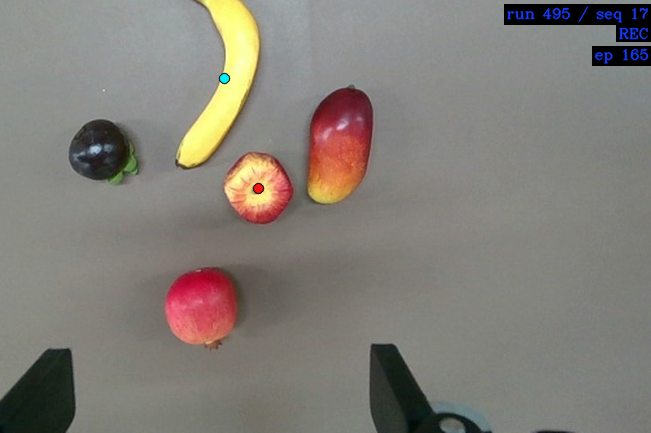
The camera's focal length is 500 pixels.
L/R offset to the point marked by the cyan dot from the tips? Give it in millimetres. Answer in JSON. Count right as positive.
{"right_mm": -23}

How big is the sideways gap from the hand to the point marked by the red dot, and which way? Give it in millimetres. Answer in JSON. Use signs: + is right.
{"right_mm": 11}

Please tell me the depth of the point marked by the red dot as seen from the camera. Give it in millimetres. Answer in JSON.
{"value_mm": 497}

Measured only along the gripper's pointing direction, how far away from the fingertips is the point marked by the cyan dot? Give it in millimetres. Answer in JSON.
{"value_mm": 356}

